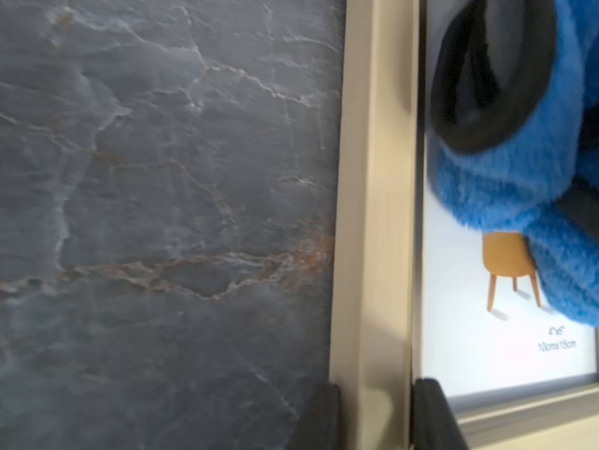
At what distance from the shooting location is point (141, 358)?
9.5cm

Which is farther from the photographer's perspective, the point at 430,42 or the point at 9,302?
the point at 430,42

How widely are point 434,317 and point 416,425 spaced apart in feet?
0.138

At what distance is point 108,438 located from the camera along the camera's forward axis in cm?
9.3

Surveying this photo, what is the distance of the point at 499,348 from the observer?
11.9cm

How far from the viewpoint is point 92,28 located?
0.095 meters

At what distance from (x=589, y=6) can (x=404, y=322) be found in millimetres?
96

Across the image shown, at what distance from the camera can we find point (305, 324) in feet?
0.347

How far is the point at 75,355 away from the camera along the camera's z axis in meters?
0.092

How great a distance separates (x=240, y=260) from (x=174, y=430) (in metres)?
0.042

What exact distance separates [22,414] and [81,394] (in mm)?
10

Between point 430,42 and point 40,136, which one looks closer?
point 40,136

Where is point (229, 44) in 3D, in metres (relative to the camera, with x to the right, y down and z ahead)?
(-0.020, -0.049, 0.103)

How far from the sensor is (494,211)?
0.309 feet

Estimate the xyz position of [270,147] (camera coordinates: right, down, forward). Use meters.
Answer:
(-0.008, -0.022, 0.105)

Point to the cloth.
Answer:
(587, 36)

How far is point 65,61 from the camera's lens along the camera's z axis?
0.093 m
